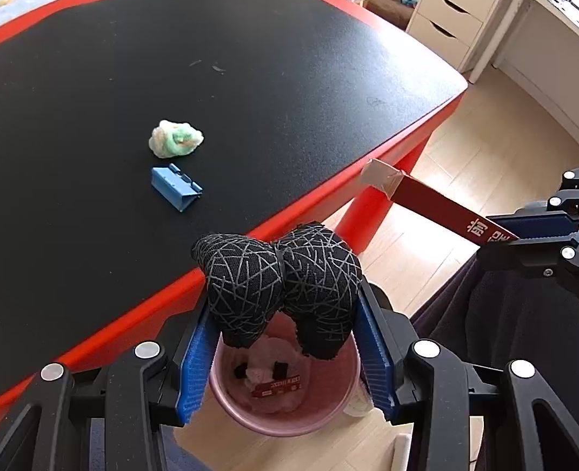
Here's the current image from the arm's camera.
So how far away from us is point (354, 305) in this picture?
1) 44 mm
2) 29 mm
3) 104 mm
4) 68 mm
3)

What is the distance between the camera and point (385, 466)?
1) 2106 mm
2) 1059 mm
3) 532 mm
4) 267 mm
3)

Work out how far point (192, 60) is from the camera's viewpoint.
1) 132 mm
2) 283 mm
2)

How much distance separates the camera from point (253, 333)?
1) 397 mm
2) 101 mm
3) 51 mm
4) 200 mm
2)

